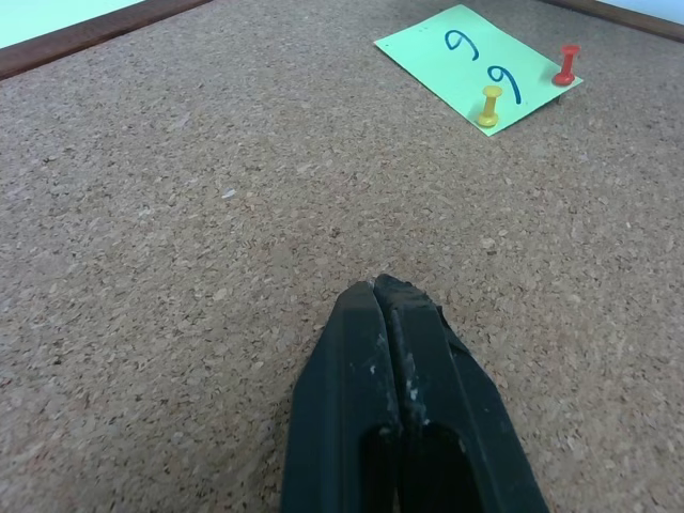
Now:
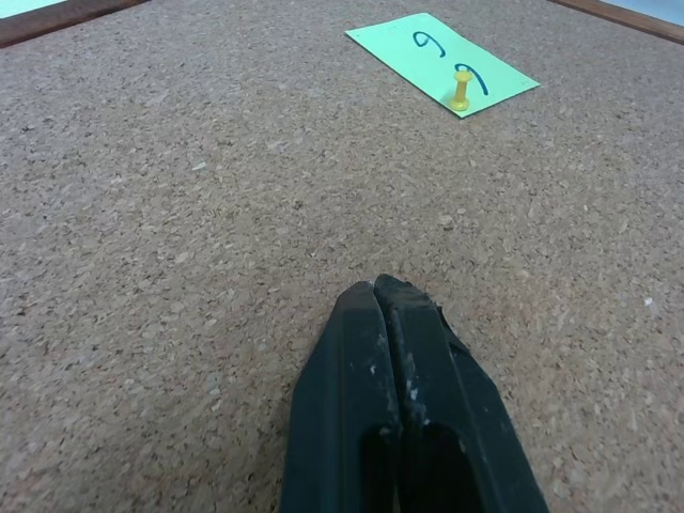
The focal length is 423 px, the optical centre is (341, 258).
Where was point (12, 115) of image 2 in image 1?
[31, 146]
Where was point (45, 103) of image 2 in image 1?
[64, 131]
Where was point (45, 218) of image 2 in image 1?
[74, 256]
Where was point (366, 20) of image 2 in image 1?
[382, 34]
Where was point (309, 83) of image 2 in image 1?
[332, 102]
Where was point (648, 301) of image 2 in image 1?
out of view
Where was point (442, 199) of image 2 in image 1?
[482, 221]
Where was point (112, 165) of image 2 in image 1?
[139, 195]
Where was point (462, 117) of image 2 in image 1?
[490, 134]
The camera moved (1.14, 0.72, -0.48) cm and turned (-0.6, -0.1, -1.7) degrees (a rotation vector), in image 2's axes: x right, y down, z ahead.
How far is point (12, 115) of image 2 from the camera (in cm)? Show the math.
Match in image 1: (31, 146)
Lens distortion: small
Corrected for the turn = (31, 146) rotated by (0.6, 0.1, 1.7) degrees = (35, 132)
Shift in x = 35 - 12 = 23 px
Pixels from centre = 35 - 341 = -306 px
Depth = (focal length · move right - pixels from centre · move ahead) / shift = (423 · 1.14 - (-306) · (-0.48)) / 23 = (482.22 - 146.88) / 23 = 335.34 / 23 = 14.6 cm
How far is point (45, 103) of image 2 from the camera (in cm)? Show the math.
Match in image 1: (64, 131)
Lens distortion: small
Corrected for the turn = (64, 131) rotated by (0.6, 0.1, 1.7) degrees = (68, 118)
Shift in x = 68 - 45 = 23 px
Pixels from centre = 68 - 341 = -273 px
Depth = (focal length · move right - pixels from centre · move ahead) / shift = (423 · 1.14 - (-273) · (-0.48)) / 23 = (482.22 - 131.04) / 23 = 351.18 / 23 = 15.3 cm
